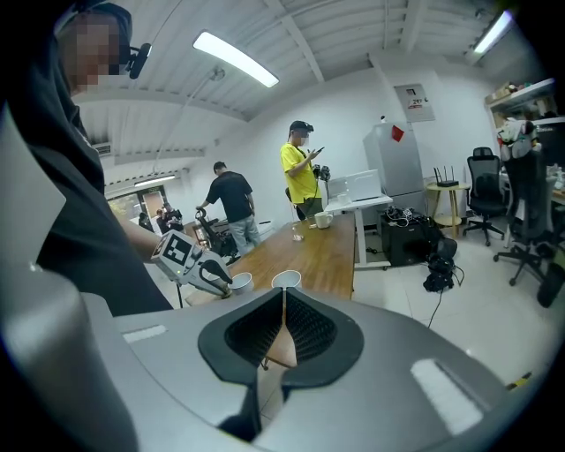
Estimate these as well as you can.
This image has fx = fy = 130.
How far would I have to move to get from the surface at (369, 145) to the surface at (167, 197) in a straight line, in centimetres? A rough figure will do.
549 cm

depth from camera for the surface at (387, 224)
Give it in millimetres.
1151 mm

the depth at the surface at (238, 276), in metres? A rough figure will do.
0.38 m

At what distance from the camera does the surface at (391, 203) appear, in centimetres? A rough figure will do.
133 cm

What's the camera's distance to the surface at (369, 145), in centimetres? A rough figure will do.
144 cm

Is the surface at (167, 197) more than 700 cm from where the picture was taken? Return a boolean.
false

